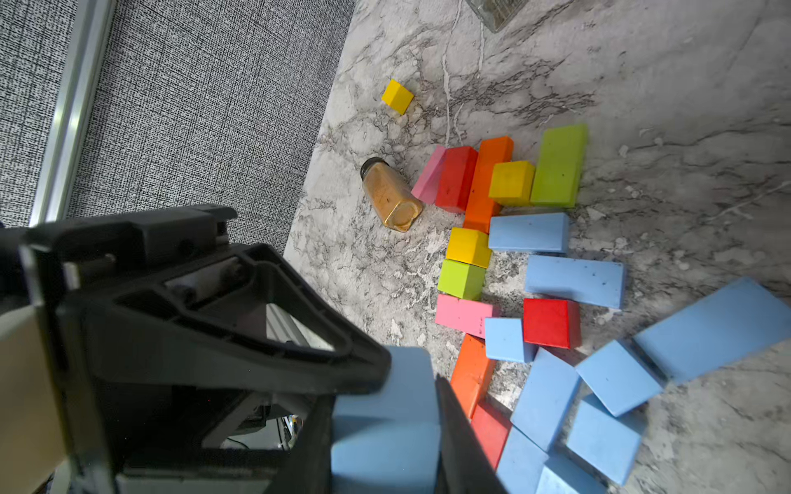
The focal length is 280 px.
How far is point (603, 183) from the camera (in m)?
0.213
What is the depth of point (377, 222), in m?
0.421
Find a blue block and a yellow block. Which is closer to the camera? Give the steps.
Blue block: pixel (710, 336), depth ≈ 15.1 cm
Yellow block: pixel (468, 245), depth ≈ 25.9 cm
Compare the depths: 15.1 < 25.9
Answer: blue block
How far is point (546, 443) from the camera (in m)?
0.198
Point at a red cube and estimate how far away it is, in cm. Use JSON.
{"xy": [550, 326], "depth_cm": 19.7}
